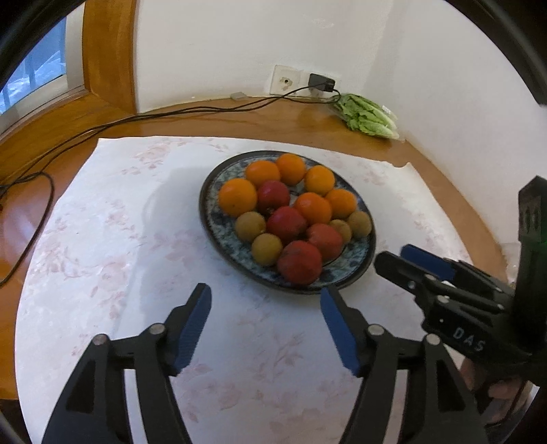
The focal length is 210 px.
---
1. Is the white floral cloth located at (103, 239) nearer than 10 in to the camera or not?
Yes
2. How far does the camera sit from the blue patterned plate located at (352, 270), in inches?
6.7
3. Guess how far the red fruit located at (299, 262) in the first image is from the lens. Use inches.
5.4
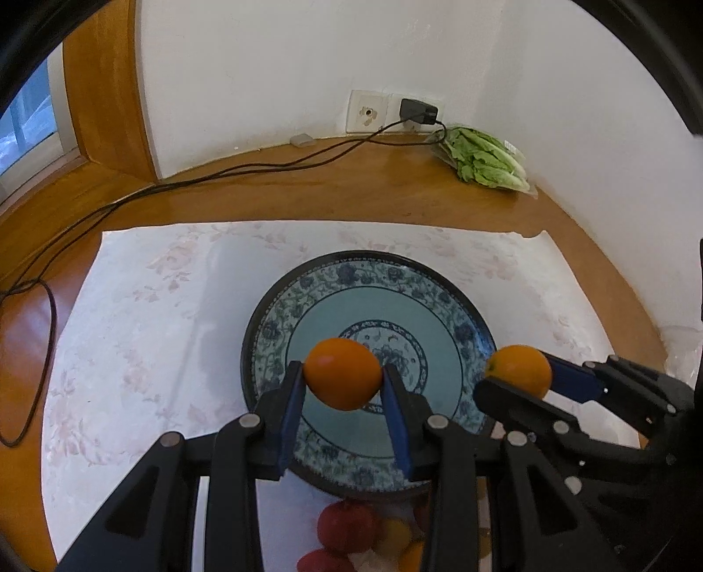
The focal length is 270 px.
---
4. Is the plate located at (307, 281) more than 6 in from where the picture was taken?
Yes
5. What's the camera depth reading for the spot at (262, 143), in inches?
14.5
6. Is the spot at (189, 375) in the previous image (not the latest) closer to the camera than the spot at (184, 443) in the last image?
No
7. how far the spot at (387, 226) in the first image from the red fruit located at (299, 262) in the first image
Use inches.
6.6
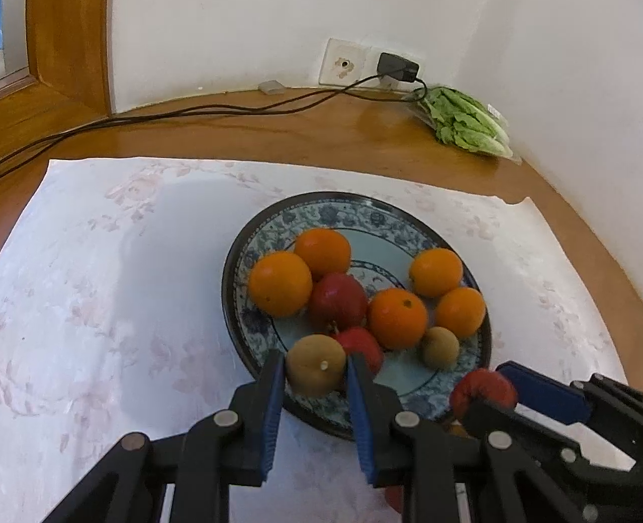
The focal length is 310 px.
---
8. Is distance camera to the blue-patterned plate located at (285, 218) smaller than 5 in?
No
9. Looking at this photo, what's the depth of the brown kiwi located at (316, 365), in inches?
4.3
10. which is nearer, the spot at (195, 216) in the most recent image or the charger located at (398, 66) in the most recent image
spot at (195, 216) in the most recent image
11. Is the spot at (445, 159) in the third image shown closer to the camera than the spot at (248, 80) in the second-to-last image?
No
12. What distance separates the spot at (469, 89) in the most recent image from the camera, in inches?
24.9
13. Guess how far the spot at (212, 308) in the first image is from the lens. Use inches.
5.6
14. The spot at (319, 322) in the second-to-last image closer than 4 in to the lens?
No
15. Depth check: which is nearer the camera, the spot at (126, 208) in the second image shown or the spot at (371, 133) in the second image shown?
spot at (126, 208) in the second image shown
